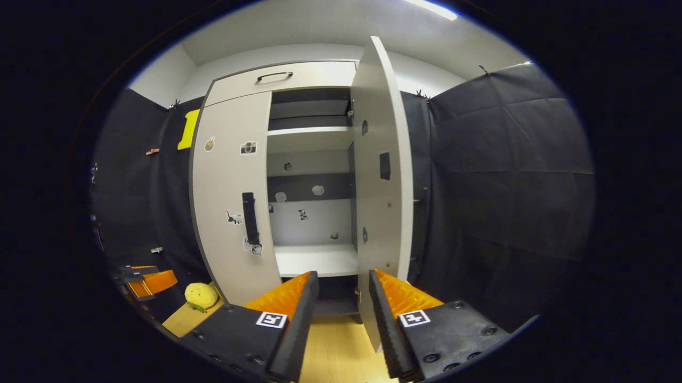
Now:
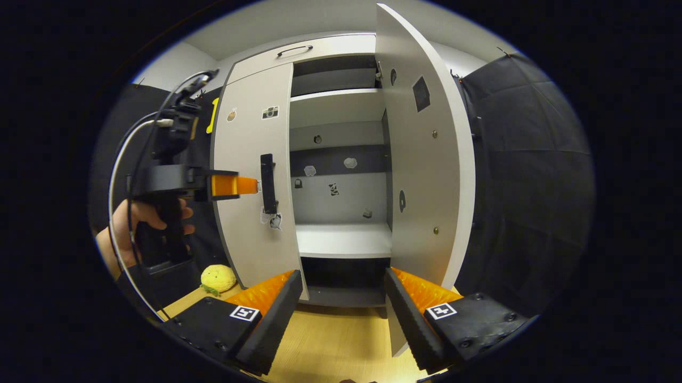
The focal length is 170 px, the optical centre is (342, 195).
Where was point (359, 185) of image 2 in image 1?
[327, 210]
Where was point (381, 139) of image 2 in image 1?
[346, 167]
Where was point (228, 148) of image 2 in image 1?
[208, 180]
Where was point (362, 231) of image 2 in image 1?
[330, 251]
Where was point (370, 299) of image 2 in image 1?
[344, 308]
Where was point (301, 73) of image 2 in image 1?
[278, 101]
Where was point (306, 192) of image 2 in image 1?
[277, 217]
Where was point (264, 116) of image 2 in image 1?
[242, 151]
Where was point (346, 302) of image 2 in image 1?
[323, 314]
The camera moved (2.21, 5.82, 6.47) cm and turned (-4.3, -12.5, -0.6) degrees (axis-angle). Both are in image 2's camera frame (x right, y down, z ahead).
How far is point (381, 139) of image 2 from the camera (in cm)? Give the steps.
Match in image 1: (346, 167)
Lens distortion: too large to triangulate
Estimated depth ≈ 58.6 cm
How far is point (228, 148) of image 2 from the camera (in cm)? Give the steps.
Match in image 1: (208, 180)
Lens distortion: too large to triangulate
Estimated depth ≈ 34.2 cm
